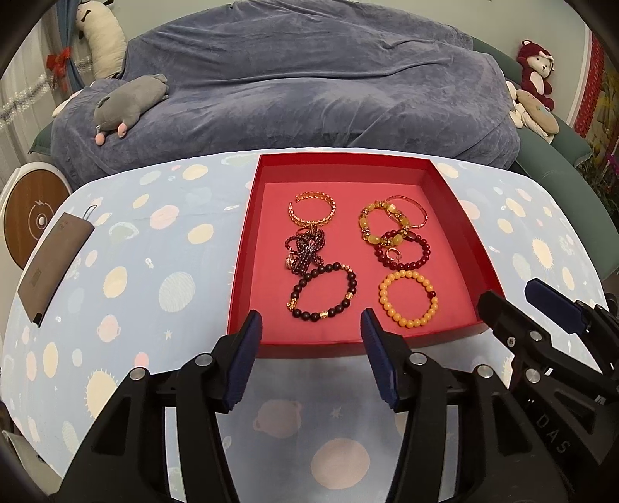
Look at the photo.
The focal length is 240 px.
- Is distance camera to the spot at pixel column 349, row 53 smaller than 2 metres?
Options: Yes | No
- Yes
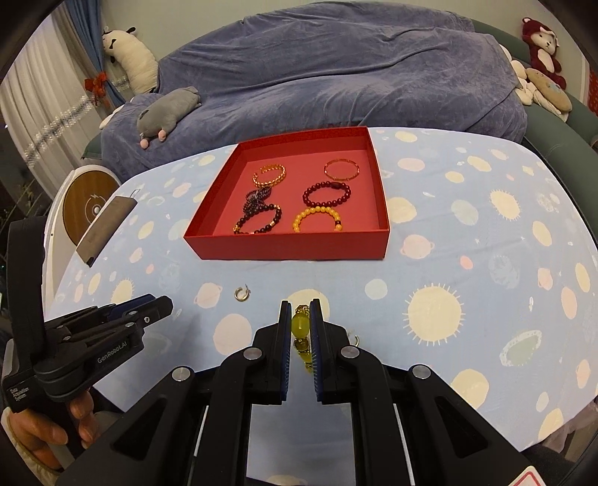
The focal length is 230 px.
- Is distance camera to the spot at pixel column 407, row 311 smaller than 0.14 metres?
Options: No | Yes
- No
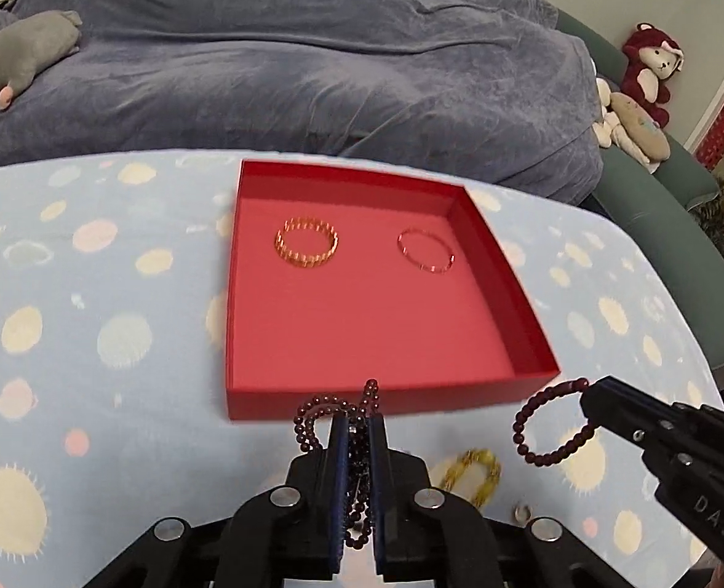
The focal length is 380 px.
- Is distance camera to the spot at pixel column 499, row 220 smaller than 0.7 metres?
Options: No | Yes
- Yes
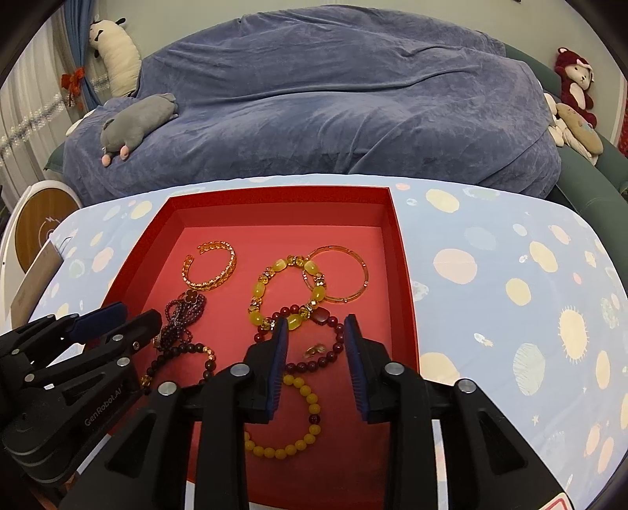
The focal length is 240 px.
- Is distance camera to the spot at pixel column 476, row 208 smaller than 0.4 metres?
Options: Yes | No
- Yes
